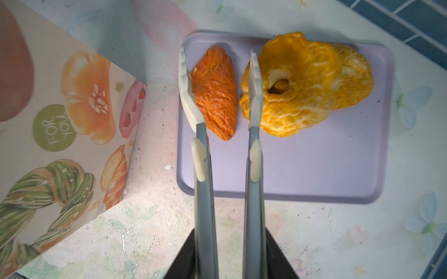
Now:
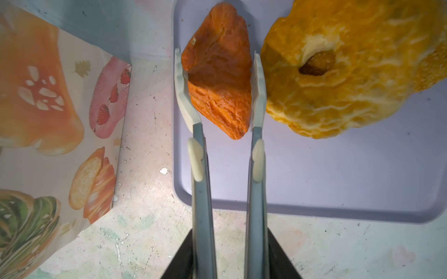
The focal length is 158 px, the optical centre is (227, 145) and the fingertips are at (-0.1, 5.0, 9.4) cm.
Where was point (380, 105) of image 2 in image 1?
[316, 112]
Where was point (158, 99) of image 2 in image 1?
[166, 111]
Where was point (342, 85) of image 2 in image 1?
[293, 100]
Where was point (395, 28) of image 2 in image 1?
[317, 67]
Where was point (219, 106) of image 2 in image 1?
[213, 114]
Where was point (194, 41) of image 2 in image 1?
[195, 70]
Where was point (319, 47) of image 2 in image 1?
[278, 76]
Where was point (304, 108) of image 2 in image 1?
[272, 116]
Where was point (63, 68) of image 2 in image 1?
[110, 86]
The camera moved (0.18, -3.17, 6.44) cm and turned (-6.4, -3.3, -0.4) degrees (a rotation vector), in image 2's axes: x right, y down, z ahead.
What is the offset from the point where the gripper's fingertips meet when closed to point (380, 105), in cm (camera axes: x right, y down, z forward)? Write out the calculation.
Same point in image 1: (316, 112)
Lens distortion: small
Without the rotation = (316, 112) rotated by (6.4, 3.3, 0.4) degrees = (332, 92)
Shift in x = 332 - 380 = -48 px
Pixels from centre = 332 - 227 = 105 px
Depth = (focal length * move right - pixels from centre * move ahead) / shift = (158 * 0.18 - 105 * 6.44) / (-48) = (28.44 - 676.2) / (-48) = -647.76 / (-48) = 13.5 cm
Right of the camera ~ 13.2 cm
Down from the camera ~ -3.3 cm
From the fingertips = (right, down, depth) - fingertips = (13.2, -3.3, 13.5) - (-0.1, 5.0, 9.4) = (13.3, -8.3, 4.1) cm
Would the fingertips close on that exact spot? no
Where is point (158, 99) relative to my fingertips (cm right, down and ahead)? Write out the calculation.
Same point in image 1: (166, 111)
Lens distortion: small
Without the rotation = (166, 111) rotated by (6.4, 3.3, 0.4) degrees = (175, 93)
Shift in x = 175 - 158 = 17 px
Pixels from centre = 175 - 227 = -52 px
Depth = (focal length * move right - pixels from centre * move ahead) / shift = (158 * 0.18 - (-52) * 6.44) / 17 = (28.44 - (-334.88)) / 17 = 363.32 / 17 = 21.4 cm
Right of the camera ~ -9.3 cm
Down from the camera ~ -5.9 cm
From the fingertips = (right, down, depth) - fingertips = (-9.3, -5.9, 21.4) - (-0.1, 5.0, 9.4) = (-9.2, -10.9, 12.0) cm
Would the fingertips close on that exact spot? no
